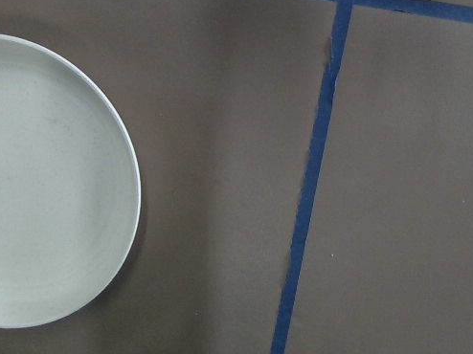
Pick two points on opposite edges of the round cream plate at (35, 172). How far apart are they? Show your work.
Actual span ≈ 19.8 cm
Edges: (36, 45), (36, 324)
Apparent span = 324 − 45 = 279 px
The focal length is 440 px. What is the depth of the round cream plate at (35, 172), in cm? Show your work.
Depth = focal length × actual span / apparent span = 440 × 19.8 / 279 = 31.2 cm
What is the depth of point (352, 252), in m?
0.317
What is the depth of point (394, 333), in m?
0.324
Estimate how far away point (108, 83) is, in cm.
31.3
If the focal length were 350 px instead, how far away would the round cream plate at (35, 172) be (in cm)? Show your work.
Depth = focal length × actual span / apparent span = 350 × 19.8 / 279 = 24.8 cm
